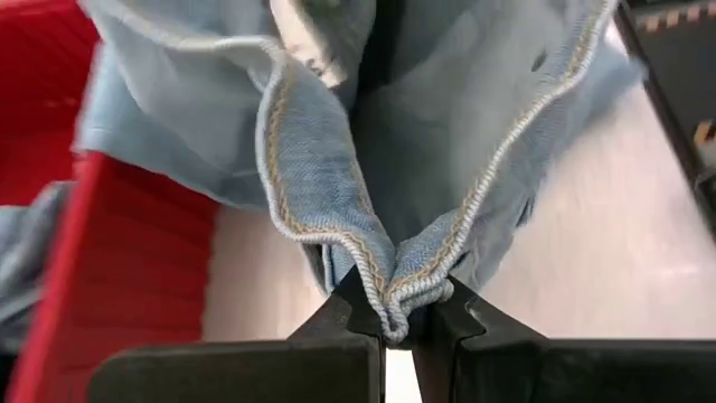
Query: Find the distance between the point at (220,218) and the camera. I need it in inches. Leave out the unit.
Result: 19.4
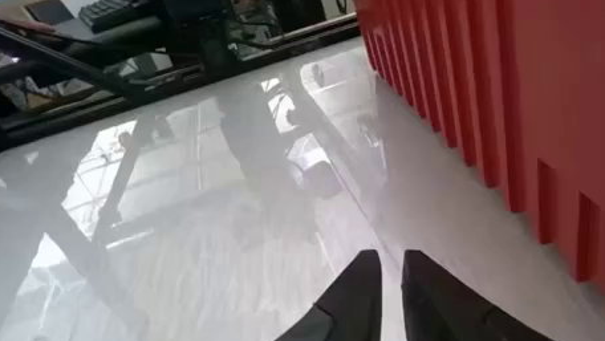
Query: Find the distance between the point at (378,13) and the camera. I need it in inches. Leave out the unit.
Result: 17.0
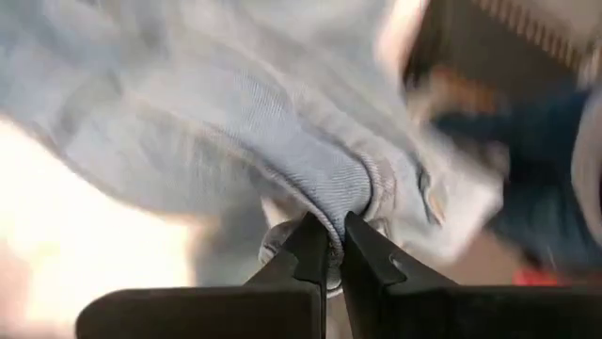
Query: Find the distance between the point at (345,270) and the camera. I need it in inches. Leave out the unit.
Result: 3.4
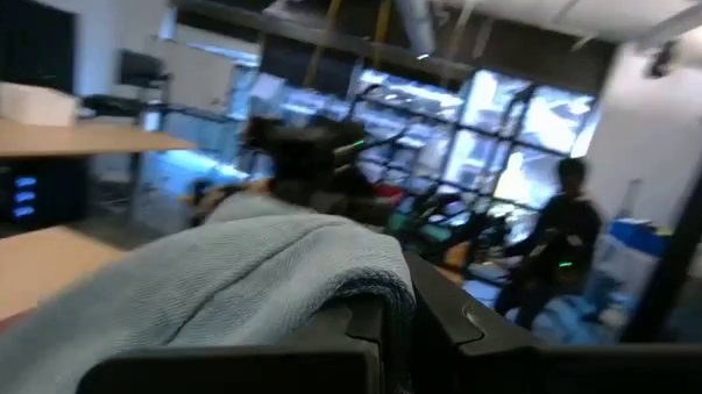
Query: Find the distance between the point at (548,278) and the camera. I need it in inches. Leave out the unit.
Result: 91.9
